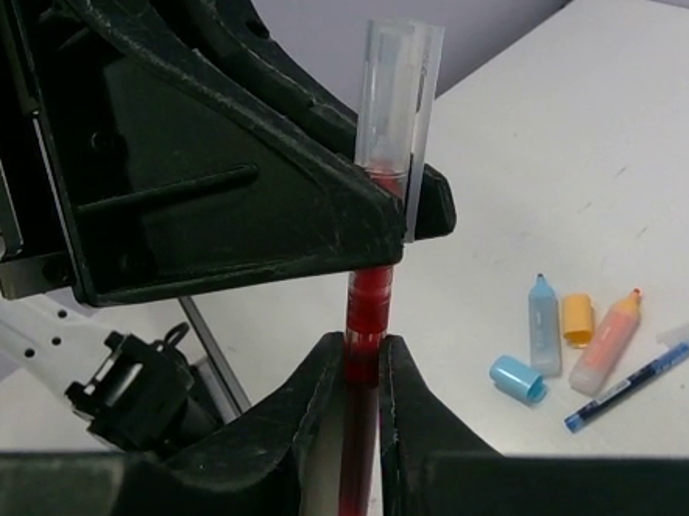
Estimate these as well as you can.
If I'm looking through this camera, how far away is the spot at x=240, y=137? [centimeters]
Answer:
13.4 cm
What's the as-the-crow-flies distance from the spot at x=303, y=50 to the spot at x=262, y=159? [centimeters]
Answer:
67.2 cm
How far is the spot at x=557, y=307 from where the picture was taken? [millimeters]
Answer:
519 mm
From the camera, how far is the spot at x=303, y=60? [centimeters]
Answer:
76.6 cm
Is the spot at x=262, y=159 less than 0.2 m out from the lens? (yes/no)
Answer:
yes
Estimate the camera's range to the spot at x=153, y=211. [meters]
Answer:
0.155 m
